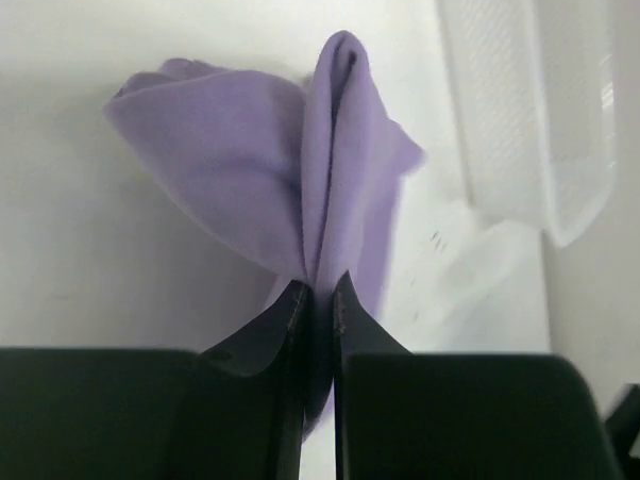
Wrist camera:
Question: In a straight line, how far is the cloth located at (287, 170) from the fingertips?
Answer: approx. 4.5 cm

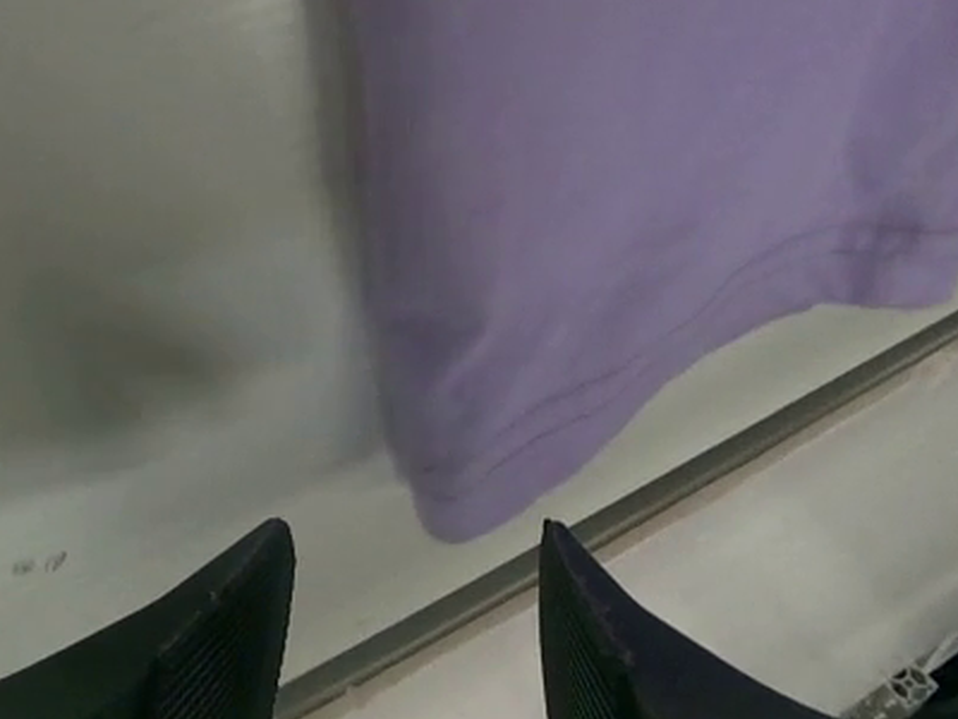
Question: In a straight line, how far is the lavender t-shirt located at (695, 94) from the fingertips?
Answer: approx. 9.1 cm

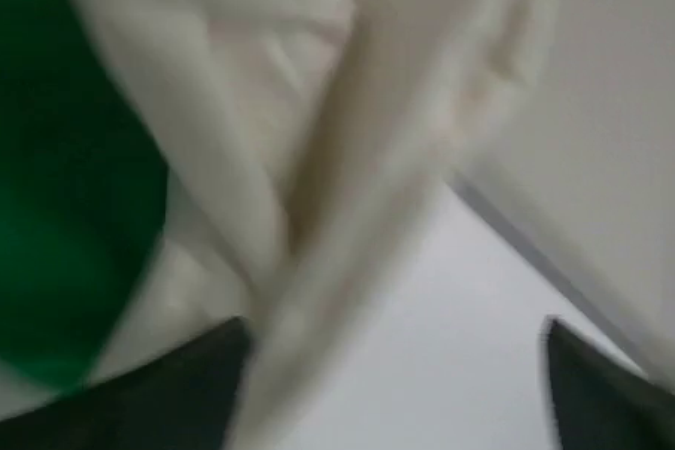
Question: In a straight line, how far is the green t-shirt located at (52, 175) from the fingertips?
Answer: approx. 17.8 cm

